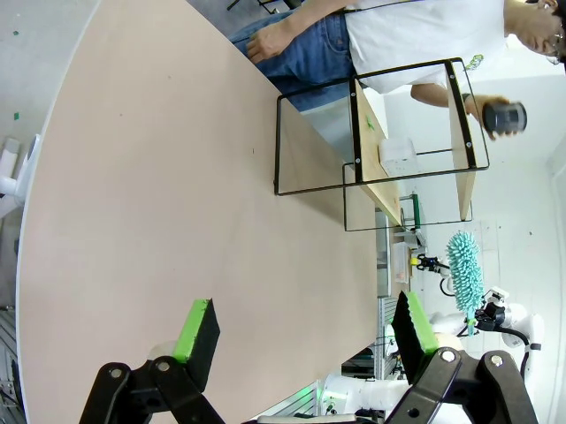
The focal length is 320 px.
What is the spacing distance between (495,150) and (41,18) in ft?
12.086

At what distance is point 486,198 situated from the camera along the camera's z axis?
3.010 metres

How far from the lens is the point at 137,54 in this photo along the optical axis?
311 mm

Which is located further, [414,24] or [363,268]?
[363,268]

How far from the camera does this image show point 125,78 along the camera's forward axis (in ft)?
0.977

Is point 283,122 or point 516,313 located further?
point 516,313

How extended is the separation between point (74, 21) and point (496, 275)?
3.942 meters

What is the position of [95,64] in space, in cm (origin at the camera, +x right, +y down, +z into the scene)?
(-19.1, -15.5, 26.2)

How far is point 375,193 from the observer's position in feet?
1.825

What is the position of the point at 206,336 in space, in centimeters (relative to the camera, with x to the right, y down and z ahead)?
(-3.2, 5.0, 12.4)

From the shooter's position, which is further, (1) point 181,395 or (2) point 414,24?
(2) point 414,24

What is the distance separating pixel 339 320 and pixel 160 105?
2.211 feet

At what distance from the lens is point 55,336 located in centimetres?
20.9

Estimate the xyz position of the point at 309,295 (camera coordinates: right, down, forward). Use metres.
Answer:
(0.056, 0.166, 0.660)

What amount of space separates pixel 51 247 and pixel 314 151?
627mm

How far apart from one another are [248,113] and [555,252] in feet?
11.884

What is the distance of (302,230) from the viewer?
0.656 meters

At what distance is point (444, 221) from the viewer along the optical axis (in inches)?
122.29

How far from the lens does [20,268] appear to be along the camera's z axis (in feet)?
0.625

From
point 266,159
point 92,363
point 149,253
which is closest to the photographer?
point 92,363

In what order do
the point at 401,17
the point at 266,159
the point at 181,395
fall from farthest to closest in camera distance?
the point at 401,17 → the point at 266,159 → the point at 181,395

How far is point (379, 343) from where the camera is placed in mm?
1951

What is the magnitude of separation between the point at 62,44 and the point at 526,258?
406.4 cm
